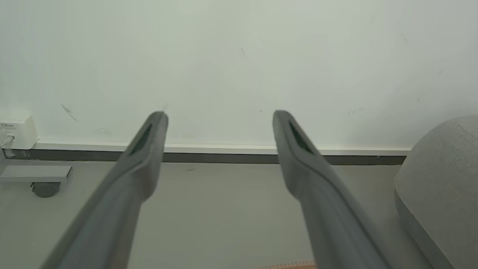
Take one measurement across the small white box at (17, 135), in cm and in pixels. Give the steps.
True size: about 10.3 cm
Edges: (9, 112), (22, 149)
Size in pixels = sqrt((22 - 9)^2 + (149 - 112)^2) = 39 px
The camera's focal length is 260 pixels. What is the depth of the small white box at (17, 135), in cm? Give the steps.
Distance from the camera = focal length * true size / size in pixels = 260 * 10.3 / 39 = 68.7 cm
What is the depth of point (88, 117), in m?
0.73
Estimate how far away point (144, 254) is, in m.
0.57
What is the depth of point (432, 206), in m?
0.53
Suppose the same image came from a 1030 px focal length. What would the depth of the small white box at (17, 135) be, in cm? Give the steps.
Distance from the camera = focal length * true size / size in pixels = 1030 * 10.3 / 39 = 272.0 cm
